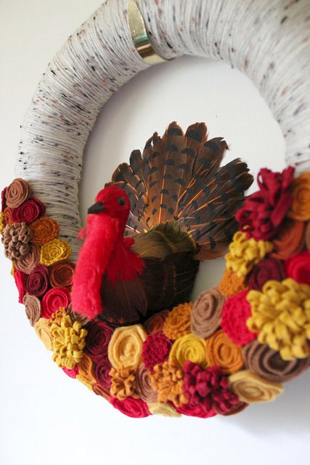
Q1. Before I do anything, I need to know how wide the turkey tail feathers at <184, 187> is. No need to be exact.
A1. about 96 mm

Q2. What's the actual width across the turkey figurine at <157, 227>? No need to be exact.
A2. about 97 mm

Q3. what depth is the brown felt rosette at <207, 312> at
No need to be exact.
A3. about 486 mm

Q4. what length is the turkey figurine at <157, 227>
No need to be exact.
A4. about 172 mm

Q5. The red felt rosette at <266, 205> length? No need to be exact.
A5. about 51 mm

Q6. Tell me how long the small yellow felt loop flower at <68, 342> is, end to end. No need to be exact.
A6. about 42 mm

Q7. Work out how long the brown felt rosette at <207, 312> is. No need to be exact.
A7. about 35 mm

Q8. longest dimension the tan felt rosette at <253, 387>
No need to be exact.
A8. about 34 mm

